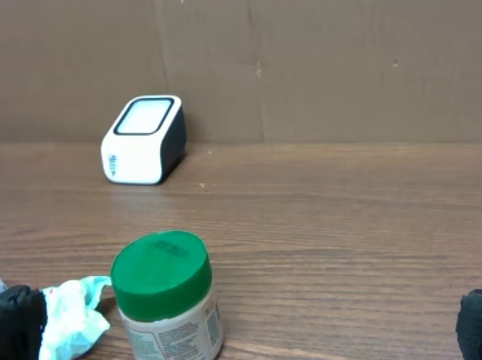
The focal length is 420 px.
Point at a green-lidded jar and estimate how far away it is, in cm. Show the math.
Location: (162, 269)
Endpoints: (122, 314), (214, 297)
Apparent size = sqrt((214 - 122)^2 + (314 - 297)^2) = 94 px
Real size ≈ 6.0 cm
Distance = focal length * real size / apparent size = 420 * 6.0 / 94 = 26.8 cm
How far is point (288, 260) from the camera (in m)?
0.397
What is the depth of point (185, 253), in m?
0.287
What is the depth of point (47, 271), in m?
0.419
